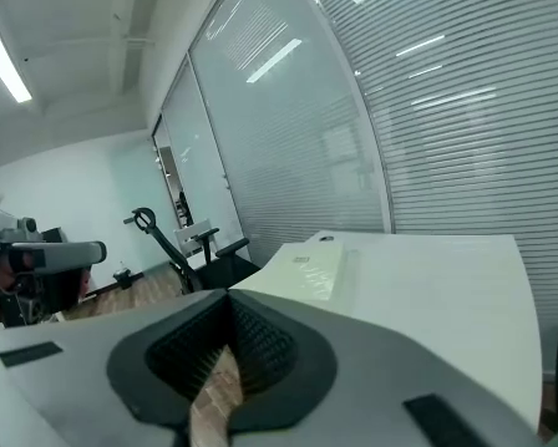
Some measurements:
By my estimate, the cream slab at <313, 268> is 60.6 centimeters from the camera.
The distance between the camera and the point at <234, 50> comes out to 80.5 centimeters.
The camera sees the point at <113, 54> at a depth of 126.3 centimeters.
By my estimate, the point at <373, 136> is 63.2 centimeters from the camera.
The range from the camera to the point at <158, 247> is 268.4 centimeters.
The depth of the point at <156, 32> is 115.3 centimeters.
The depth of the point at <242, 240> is 118.1 centimeters.
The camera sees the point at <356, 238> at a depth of 75.3 centimeters.
